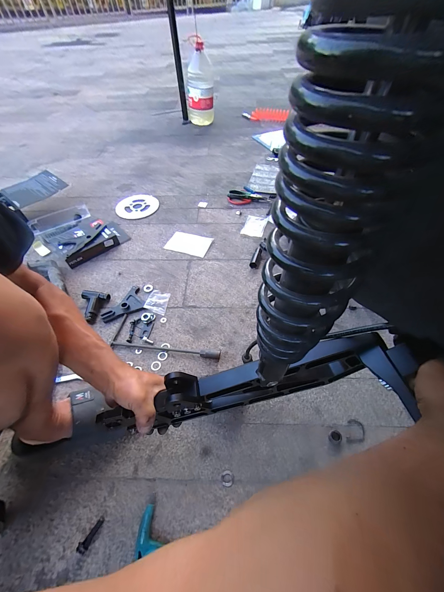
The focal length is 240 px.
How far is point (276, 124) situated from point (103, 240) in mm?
1246

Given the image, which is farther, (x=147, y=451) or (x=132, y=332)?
(x=132, y=332)

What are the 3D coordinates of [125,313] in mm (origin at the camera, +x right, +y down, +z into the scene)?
(-261, 54, 649)

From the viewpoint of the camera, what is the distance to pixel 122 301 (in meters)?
0.669

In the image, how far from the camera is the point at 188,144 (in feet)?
4.346

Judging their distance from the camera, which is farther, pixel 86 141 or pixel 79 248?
pixel 86 141

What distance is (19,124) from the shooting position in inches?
61.82

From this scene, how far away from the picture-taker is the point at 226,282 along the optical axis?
72.5cm

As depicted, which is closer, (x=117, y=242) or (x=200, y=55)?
(x=117, y=242)

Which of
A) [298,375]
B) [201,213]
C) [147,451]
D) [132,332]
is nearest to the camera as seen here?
[298,375]

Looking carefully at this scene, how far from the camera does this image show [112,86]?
81.24 inches

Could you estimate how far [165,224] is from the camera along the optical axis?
0.907 meters

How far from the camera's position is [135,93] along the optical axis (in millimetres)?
1942

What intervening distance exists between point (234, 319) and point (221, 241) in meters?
0.322

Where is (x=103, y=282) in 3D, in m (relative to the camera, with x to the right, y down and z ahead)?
(-0.362, -0.033, 0.738)

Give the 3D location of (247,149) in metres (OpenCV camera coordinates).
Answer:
(0.133, -0.733, 1.279)

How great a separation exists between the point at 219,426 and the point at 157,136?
1.577 m

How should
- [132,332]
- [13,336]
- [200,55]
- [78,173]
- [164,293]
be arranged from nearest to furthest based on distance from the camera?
[13,336], [132,332], [164,293], [78,173], [200,55]

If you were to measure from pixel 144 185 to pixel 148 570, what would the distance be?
3.864 feet

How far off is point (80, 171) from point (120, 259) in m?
0.667

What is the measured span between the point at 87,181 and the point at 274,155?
88.9cm

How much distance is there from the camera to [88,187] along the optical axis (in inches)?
43.09

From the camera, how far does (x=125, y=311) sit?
25.62 inches
